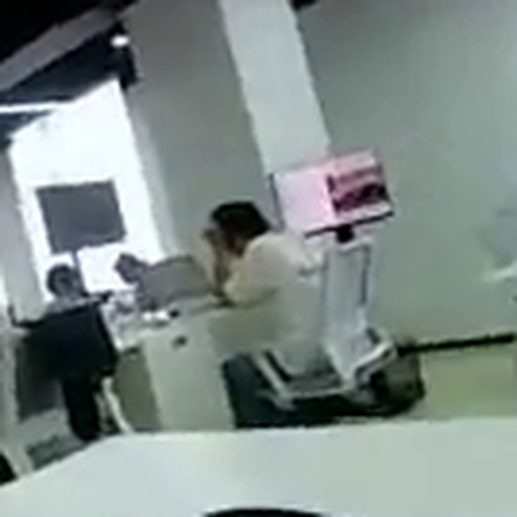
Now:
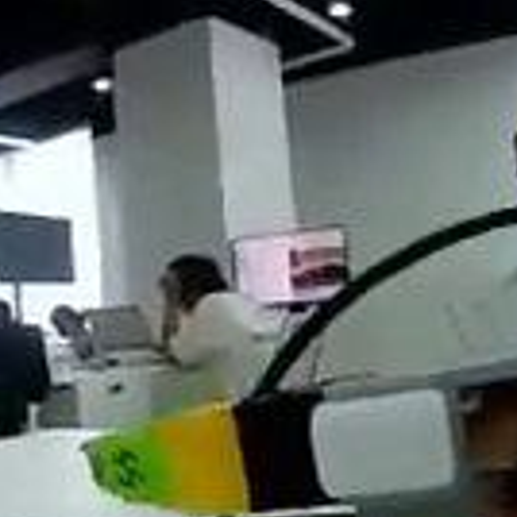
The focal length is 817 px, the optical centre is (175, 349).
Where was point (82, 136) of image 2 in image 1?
[111, 88]
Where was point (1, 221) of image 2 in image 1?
[46, 195]
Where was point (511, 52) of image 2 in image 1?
out of view
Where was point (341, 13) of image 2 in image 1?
out of view
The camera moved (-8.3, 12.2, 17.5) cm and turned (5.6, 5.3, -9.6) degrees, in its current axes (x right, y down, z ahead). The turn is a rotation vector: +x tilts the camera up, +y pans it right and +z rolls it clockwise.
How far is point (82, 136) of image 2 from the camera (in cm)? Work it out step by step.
In image 1: (111, 88)
Lens distortion: too large to triangulate
Depth: about 616.1 cm
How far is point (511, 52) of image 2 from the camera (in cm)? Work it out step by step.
In image 1: out of view, so can't triangulate
Depth: about 434.5 cm
